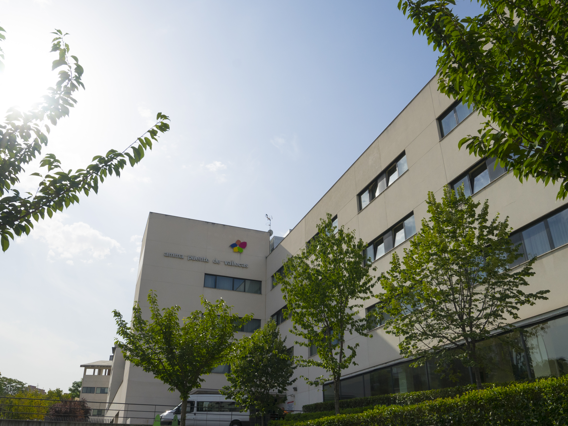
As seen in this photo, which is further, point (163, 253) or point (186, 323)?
point (163, 253)

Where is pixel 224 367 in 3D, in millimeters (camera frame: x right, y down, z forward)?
(-4708, 12265, 35048)

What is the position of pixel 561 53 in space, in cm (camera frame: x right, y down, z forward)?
(330, -188, 559)

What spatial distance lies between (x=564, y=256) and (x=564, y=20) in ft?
32.7

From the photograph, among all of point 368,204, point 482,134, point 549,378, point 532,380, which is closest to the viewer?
point 482,134

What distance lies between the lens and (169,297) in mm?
36906

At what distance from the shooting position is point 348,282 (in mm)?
17354

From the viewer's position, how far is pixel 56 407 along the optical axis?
35327 mm

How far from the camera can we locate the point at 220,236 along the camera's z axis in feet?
135

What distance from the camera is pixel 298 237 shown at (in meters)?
33.9

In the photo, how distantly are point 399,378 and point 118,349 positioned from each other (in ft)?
97.5

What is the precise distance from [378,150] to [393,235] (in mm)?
5146

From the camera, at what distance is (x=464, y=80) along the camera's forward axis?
6015 millimetres

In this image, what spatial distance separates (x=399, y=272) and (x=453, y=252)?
2.07 m

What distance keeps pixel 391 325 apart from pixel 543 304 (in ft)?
14.7

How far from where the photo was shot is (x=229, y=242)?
41276 millimetres

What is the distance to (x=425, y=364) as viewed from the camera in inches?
699

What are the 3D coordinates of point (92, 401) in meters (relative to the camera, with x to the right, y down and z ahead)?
(-13.65, 13.53, 31.49)

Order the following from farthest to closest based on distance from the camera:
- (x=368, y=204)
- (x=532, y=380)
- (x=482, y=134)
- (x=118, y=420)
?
(x=118, y=420) > (x=368, y=204) > (x=532, y=380) > (x=482, y=134)

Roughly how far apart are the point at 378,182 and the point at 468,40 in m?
18.4

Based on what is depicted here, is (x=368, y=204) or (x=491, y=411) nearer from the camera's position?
(x=491, y=411)

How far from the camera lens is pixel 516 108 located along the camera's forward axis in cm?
547

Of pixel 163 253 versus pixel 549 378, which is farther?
pixel 163 253
